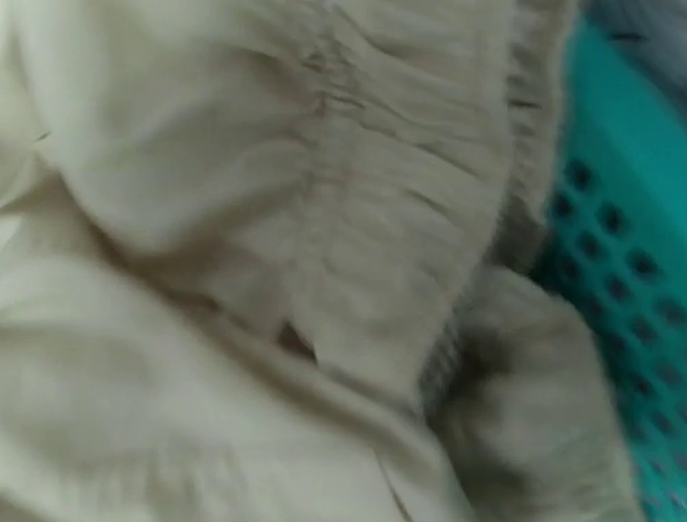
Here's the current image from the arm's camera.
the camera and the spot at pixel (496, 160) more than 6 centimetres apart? Yes.
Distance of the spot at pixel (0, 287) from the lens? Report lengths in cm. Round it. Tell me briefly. It's 16 centimetres away.
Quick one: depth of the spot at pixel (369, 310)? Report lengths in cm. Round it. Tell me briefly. 13 centimetres or so.
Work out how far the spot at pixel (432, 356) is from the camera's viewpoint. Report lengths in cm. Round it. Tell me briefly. 13 centimetres or so.
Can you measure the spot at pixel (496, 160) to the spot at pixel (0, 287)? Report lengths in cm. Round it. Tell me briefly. Approximately 15 centimetres.
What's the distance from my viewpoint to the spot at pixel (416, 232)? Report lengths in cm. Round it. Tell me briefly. Roughly 12 centimetres from the viewpoint.
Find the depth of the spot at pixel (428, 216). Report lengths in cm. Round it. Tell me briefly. About 12 centimetres.
